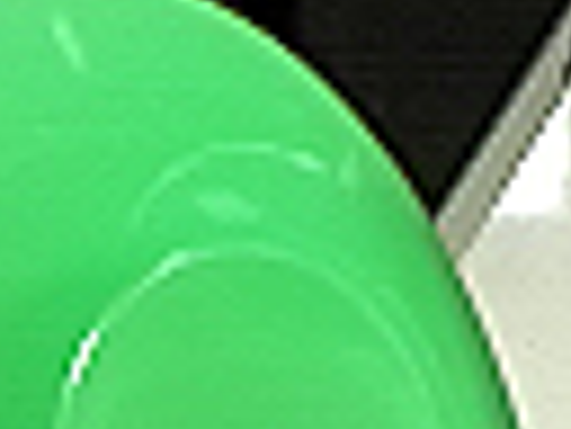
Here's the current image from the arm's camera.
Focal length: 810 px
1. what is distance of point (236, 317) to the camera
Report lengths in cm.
17.6 centimetres
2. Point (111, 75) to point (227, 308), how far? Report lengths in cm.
5.4 centimetres
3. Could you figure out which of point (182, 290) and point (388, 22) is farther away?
point (388, 22)
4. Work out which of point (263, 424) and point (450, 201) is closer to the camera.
point (263, 424)
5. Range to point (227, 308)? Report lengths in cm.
17.8 centimetres
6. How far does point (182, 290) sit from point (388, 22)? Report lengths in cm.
23.4 centimetres
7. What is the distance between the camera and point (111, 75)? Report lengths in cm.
16.3 centimetres
